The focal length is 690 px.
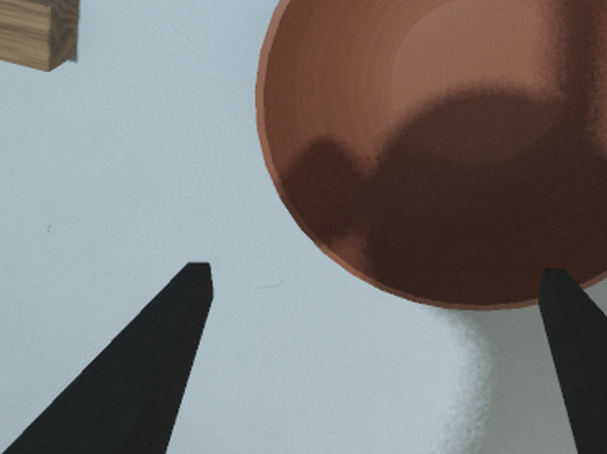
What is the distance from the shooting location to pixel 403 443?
0.39 metres

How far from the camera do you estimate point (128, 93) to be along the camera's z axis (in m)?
0.31

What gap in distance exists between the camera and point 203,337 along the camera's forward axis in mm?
371

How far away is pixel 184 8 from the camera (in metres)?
0.28

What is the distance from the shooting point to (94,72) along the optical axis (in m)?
0.30
